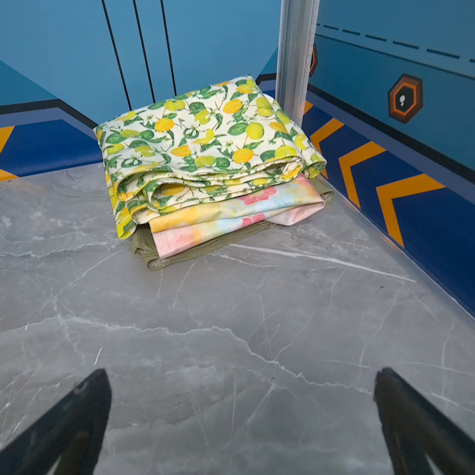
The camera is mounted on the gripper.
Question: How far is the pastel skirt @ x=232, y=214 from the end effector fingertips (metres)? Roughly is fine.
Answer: The distance from the fingertips to the pastel skirt @ x=232, y=214 is 0.17 metres.

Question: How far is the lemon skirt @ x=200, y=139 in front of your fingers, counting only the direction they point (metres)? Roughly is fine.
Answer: To be level with the lemon skirt @ x=200, y=139, the gripper must still advance 0.25 metres.

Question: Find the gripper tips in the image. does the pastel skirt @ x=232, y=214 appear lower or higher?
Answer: The pastel skirt @ x=232, y=214 is higher in the image.

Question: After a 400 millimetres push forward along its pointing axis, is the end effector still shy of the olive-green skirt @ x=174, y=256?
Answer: no

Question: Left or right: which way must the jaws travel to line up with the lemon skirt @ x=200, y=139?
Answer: For alignment with the lemon skirt @ x=200, y=139, the direction of travel is left.

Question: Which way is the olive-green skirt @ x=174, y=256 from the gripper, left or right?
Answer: From the hand's current position, the olive-green skirt @ x=174, y=256 is to the left.

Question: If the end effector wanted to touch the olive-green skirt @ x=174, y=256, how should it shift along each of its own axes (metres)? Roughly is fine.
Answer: The fingertips will meet the olive-green skirt @ x=174, y=256 after a gripper-frame move of 0.06 metres to the left, 0.05 metres down and 0.17 metres forward.

